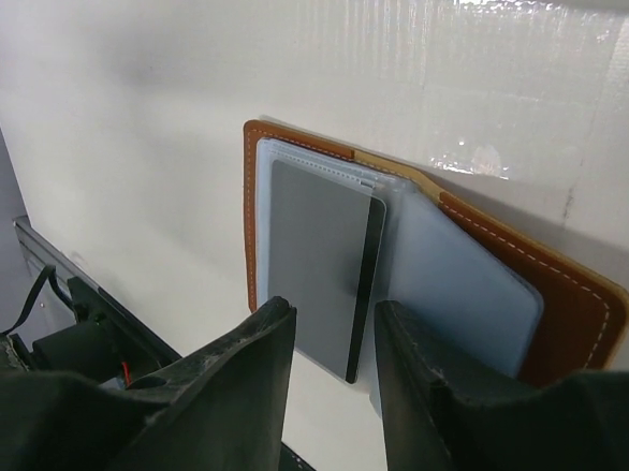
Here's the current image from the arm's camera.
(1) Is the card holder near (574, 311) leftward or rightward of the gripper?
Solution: Right.
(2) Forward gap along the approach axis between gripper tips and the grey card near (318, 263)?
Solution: 2.6 cm.
